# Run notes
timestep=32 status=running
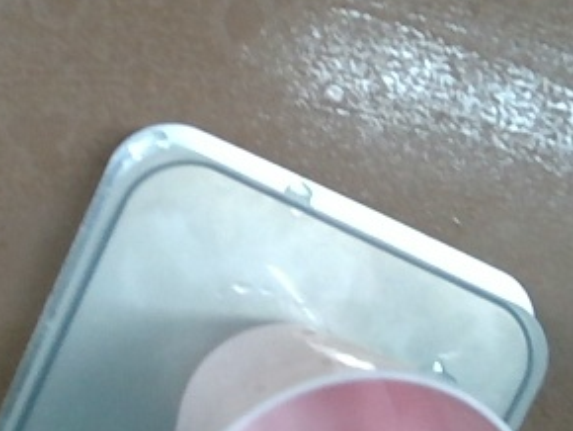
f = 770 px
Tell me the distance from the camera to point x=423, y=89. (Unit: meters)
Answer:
0.26 m.
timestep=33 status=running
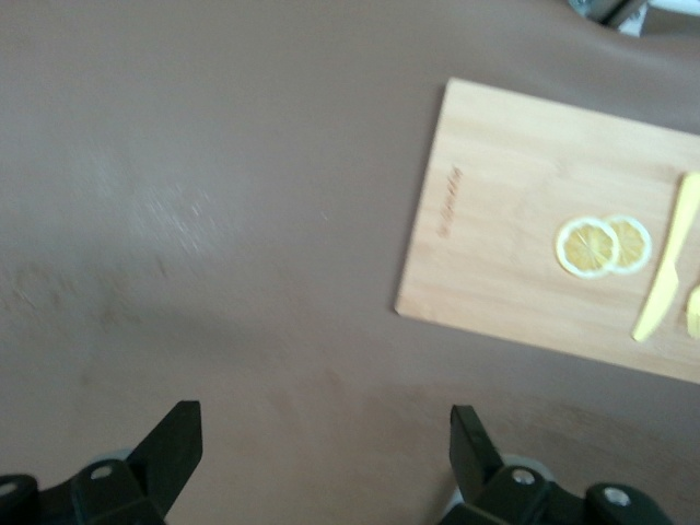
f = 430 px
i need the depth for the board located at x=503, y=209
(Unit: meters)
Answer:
0.42 m.
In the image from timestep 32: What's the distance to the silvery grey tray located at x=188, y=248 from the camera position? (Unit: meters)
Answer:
0.21 m.
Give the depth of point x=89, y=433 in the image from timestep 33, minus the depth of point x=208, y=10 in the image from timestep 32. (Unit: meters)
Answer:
0.19 m.
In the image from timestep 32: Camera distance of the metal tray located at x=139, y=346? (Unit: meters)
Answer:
0.21 m.
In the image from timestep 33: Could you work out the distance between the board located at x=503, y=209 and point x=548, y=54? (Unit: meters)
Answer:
0.17 m.
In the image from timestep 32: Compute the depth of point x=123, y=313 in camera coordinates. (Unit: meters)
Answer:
0.21 m.
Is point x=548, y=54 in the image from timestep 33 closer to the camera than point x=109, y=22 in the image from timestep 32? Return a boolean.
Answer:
False
